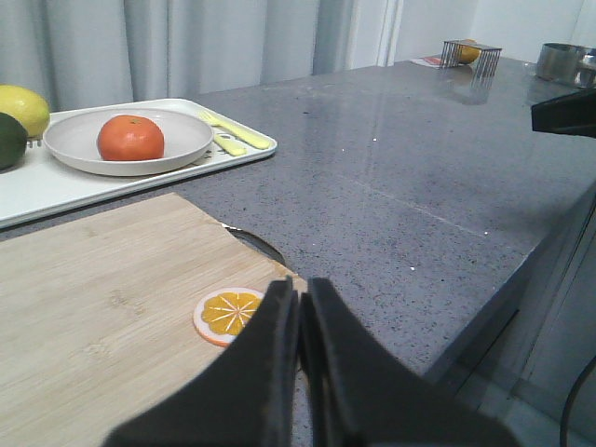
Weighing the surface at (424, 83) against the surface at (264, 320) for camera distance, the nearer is the surface at (264, 320).
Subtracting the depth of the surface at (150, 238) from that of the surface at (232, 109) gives 406 millimeters.
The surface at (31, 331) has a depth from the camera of 289 millimeters.
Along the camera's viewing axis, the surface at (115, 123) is 508 millimeters out.
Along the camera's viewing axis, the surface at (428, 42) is 1423 millimeters out.
